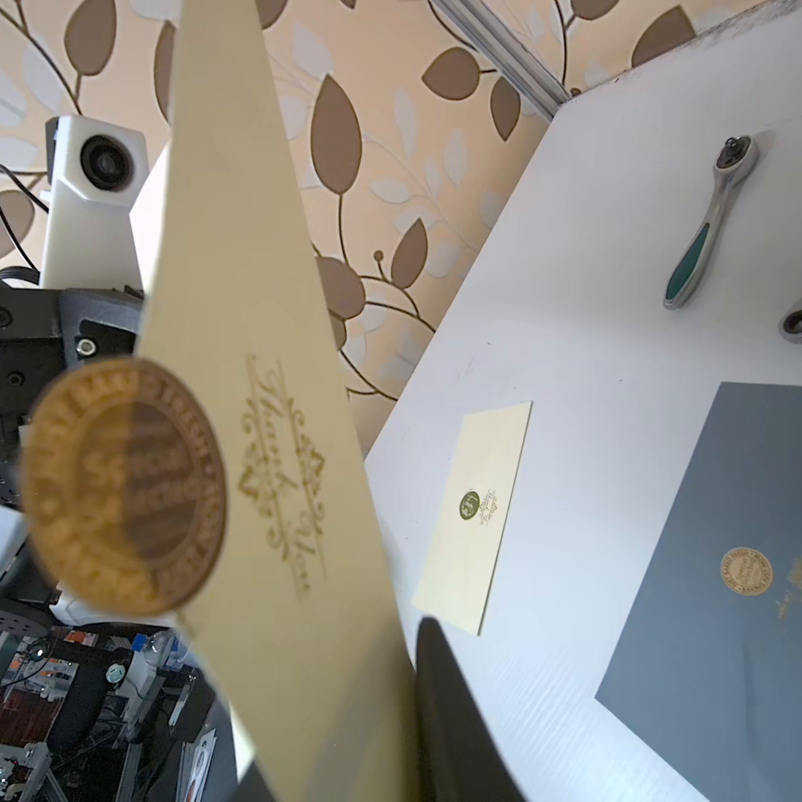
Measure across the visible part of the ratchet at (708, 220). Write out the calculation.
True span ≈ 14.9 cm
Edge pixels: (667, 308), (748, 136)
Apparent span = √((748 - 667)² + (308 - 136)²) = 190 px
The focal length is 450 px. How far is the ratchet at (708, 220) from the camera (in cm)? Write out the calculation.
Depth = focal length × true span / apparent span = 450 × 14.9 / 190 = 35.3 cm
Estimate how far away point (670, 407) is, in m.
0.339
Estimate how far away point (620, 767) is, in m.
0.268
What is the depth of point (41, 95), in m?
0.564
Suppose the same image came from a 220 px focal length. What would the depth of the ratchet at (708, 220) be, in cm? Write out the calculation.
Depth = focal length × true span / apparent span = 220 × 14.9 / 190 = 17.3 cm
